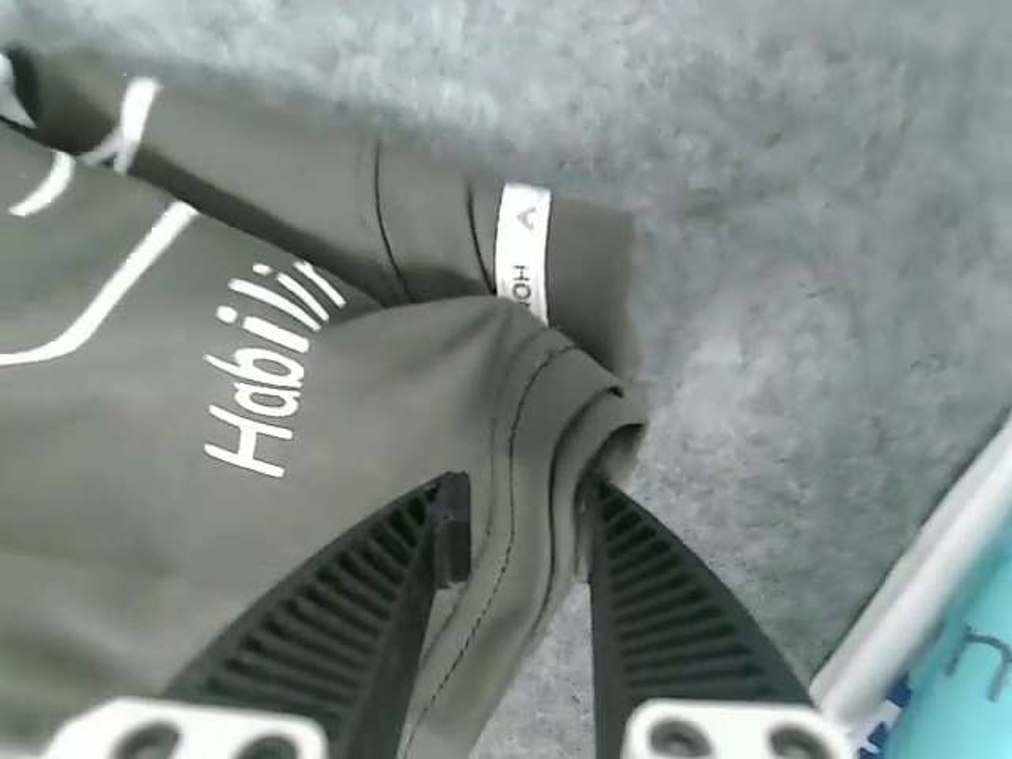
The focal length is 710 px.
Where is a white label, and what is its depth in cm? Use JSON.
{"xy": [522, 244], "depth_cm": 15.0}
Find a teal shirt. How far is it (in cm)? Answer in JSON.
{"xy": [965, 634], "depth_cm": 15.5}
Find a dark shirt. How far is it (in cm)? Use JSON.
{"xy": [239, 397], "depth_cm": 14.9}
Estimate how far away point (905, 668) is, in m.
0.20
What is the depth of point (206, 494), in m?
0.16
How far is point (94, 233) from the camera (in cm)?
13.6
